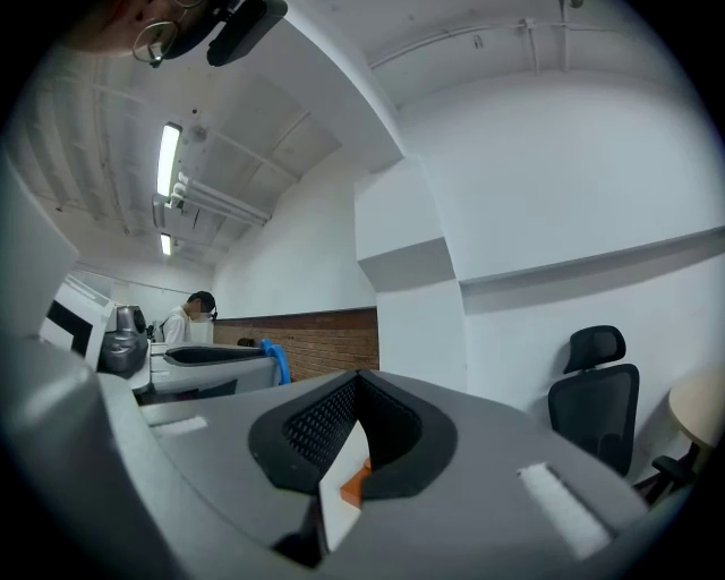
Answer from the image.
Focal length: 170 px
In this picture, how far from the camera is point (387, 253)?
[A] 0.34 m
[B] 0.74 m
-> B
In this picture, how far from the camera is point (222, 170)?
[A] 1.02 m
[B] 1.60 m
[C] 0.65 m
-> B
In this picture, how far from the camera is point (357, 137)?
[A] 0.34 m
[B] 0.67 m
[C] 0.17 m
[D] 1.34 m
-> B
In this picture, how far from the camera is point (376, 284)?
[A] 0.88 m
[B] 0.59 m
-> A
